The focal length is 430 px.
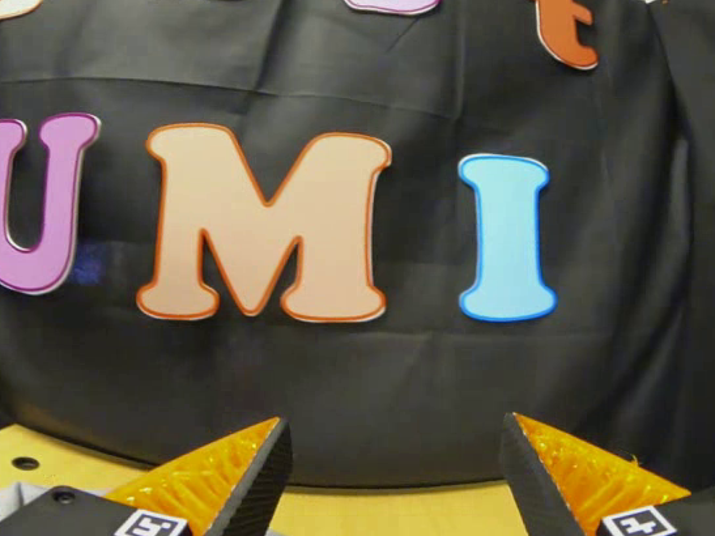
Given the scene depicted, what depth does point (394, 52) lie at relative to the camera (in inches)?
27.17

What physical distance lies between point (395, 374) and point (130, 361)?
44.4 centimetres

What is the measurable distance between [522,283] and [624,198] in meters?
0.33

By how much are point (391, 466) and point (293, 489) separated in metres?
0.17

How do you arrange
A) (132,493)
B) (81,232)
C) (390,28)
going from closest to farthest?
(132,493) < (81,232) < (390,28)

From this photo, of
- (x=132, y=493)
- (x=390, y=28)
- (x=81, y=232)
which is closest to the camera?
(x=132, y=493)

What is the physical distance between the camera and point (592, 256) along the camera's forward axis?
703 mm

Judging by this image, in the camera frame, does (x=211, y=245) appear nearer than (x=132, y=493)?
No

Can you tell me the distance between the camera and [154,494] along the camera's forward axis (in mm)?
87

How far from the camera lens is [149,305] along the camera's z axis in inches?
24.02

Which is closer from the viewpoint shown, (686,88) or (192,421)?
(192,421)

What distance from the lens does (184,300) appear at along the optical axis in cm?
61.8

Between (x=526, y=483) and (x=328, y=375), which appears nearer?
(x=526, y=483)

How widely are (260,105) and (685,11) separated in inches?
47.97

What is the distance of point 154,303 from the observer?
61.1 cm

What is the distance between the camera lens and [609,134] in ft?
2.48

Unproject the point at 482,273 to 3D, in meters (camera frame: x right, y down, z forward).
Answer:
(0.208, 0.013, 0.676)

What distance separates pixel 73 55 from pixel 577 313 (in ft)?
3.61

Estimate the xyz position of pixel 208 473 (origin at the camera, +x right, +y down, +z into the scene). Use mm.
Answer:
(-45, 68, 103)

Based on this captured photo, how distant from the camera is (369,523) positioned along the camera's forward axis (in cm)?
51.3

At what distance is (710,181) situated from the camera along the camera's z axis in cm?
67.6

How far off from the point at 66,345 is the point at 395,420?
1.924 ft

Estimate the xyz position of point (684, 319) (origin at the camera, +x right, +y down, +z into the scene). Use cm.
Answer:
(70.4, 14.2, 70.5)
